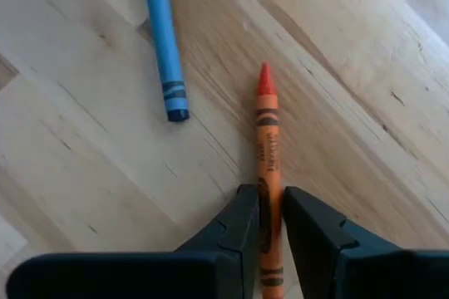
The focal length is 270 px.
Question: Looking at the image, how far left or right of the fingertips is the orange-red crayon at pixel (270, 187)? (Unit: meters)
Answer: left 0.002 m

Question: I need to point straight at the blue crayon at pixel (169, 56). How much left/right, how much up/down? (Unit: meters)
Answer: left 0.041 m and up 0.053 m

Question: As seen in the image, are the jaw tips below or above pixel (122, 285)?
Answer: above

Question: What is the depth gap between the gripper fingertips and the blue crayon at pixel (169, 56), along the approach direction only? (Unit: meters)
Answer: 0.012 m

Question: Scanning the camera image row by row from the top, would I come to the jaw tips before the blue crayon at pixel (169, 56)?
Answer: no

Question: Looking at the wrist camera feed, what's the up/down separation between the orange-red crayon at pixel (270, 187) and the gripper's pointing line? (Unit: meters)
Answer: up 0.005 m

